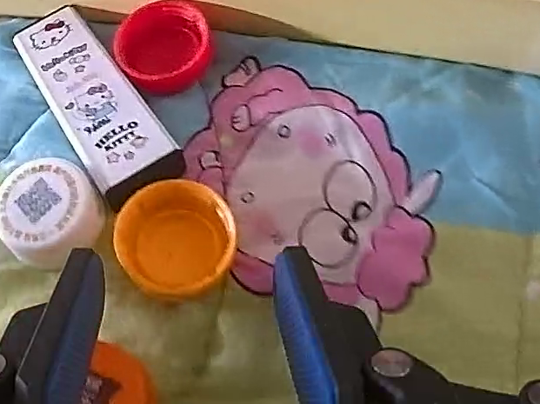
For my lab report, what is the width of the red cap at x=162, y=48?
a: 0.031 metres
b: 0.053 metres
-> a
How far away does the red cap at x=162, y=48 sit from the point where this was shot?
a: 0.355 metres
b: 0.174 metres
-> b
